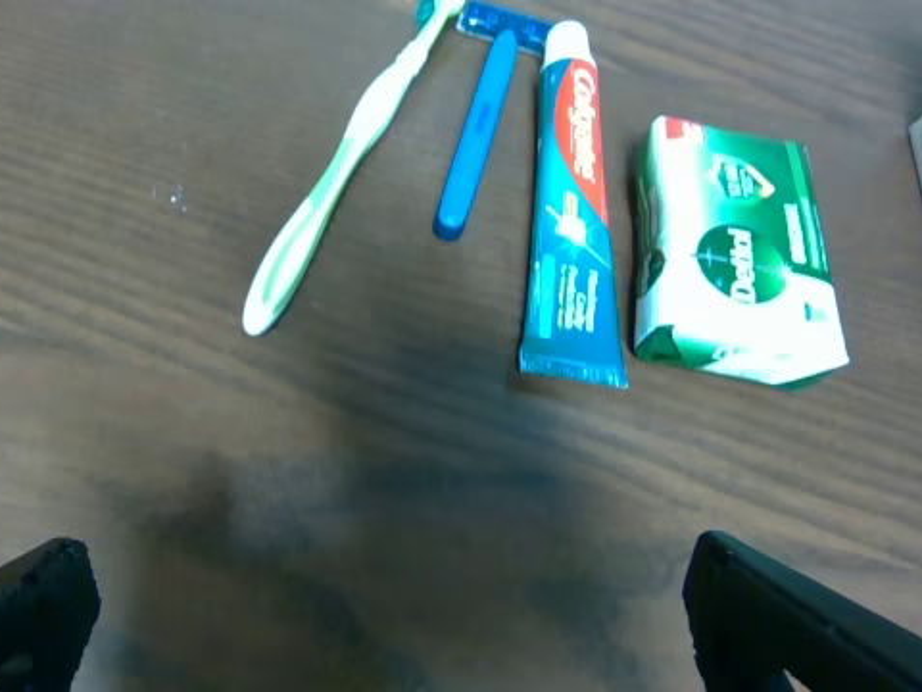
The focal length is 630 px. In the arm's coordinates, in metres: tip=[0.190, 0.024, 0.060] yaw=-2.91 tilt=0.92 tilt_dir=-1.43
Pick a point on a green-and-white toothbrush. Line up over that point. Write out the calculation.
Green-and-white toothbrush: at (283, 268)
Spot straight below the gripper: (338, 604)
Offset right in the picture ~ -0.020 m
Offset up in the picture ~ 0.094 m
Picture right, in the arm's axes = (cos(yaw), sin(yaw)) = (cos(-2.91), sin(-2.91)) = (-0.973, -0.230)
Picture up, in the arm's axes = (-sin(yaw), cos(yaw)) = (0.230, -0.973)
Move = offset right * picture right + offset up * picture up = -0.020 * (-0.973, -0.230) + 0.094 * (0.230, -0.973) = (0.041, -0.087) m
Target = tip + move = (0.190, 0.024) + (0.041, -0.087) = (0.231, -0.063) m
Length of the move = sqrt(0.041**2 + (-0.087)**2) = 0.096 m
Lined up before moving (within 0.02 m)? 0.096 >= 0.02, so no
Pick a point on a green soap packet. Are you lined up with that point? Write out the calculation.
Green soap packet: at (736, 295)
Spot straight below the gripper: (338, 604)
Offset right in the picture ~ 0.113 m
Offset up in the picture ~ 0.083 m
Picture right, in the arm's axes = (cos(yaw), sin(yaw)) = (cos(-2.91), sin(-2.91)) = (-0.973, -0.230)
Picture up, in the arm's axes = (-sin(yaw), cos(yaw)) = (0.230, -0.973)
Move = offset right * picture right + offset up * picture up = 0.113 * (-0.973, -0.230) + 0.083 * (0.230, -0.973) = (-0.091, -0.107) m
Target = tip + move = (0.190, 0.024) + (-0.091, -0.107) = (0.099, -0.083) m
Length of the move = sqrt((-0.091)**2 + (-0.107)**2) = 0.140 m
Lined up (within 0.02 m)? 0.140 >= 0.02, so no
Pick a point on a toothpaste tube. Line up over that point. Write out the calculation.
Toothpaste tube: at (569, 345)
Spot straight below the gripper: (338, 604)
Offset right in the picture ~ 0.066 m
Offset up in the picture ~ 0.073 m
Picture right, in the arm's axes = (cos(yaw), sin(yaw)) = (cos(-2.91), sin(-2.91)) = (-0.973, -0.230)
Picture up, in the arm's axes = (-sin(yaw), cos(yaw)) = (0.230, -0.973)
Move = offset right * picture right + offset up * picture up = 0.066 * (-0.973, -0.230) + 0.073 * (0.230, -0.973) = (-0.047, -0.086) m
Target = tip + move = (0.190, 0.024) + (-0.047, -0.086) = (0.143, -0.062) m
Length of the move = sqrt((-0.047)**2 + (-0.086)**2) = 0.098 m
Lined up before moving (within 0.02 m)? 0.098 >= 0.02, so no
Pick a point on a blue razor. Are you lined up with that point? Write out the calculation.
Blue razor: at (517, 31)
Spot straight below the gripper: (338, 604)
Offset right in the picture ~ 0.064 m
Offset up in the picture ~ 0.213 m
Picture right, in the arm's axes = (cos(yaw), sin(yaw)) = (cos(-2.91), sin(-2.91)) = (-0.973, -0.230)
Picture up, in the arm's axes = (-sin(yaw), cos(yaw)) = (0.230, -0.973)
Move = offset right * picture right + offset up * picture up = 0.064 * (-0.973, -0.230) + 0.213 * (0.230, -0.973) = (-0.013, -0.222) m
Target = tip + move = (0.190, 0.024) + (-0.013, -0.222) = (0.177, -0.198) m
Length of the move = sqrt((-0.013)**2 + (-0.222)**2) = 0.222 m
Lined up (within 0.02 m)? 0.222 >= 0.02, so no
